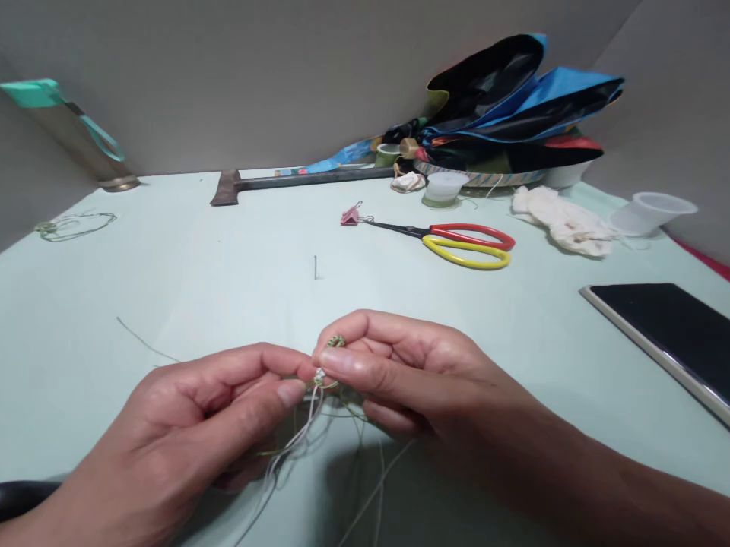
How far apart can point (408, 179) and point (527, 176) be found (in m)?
0.15

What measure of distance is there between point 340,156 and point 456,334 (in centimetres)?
43.7

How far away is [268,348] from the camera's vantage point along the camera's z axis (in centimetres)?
11.2

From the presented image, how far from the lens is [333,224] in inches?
12.04

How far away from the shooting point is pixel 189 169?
123.4 centimetres

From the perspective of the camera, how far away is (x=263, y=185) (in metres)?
0.36

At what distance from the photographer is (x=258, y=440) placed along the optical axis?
86 millimetres

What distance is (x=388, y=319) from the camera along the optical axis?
133 millimetres

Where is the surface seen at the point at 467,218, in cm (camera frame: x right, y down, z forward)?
(12.5, -9.4, 34.2)

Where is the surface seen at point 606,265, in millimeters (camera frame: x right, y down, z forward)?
(234, -10, 297)

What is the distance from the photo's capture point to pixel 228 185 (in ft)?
1.11

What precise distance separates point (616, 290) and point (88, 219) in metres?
0.63

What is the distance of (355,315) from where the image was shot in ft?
0.44

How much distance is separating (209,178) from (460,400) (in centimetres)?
52.7

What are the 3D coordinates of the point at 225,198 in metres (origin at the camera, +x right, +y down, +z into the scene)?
(-0.211, -0.152, 0.326)

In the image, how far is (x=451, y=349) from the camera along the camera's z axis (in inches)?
4.66

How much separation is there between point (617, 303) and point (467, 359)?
8.26 inches
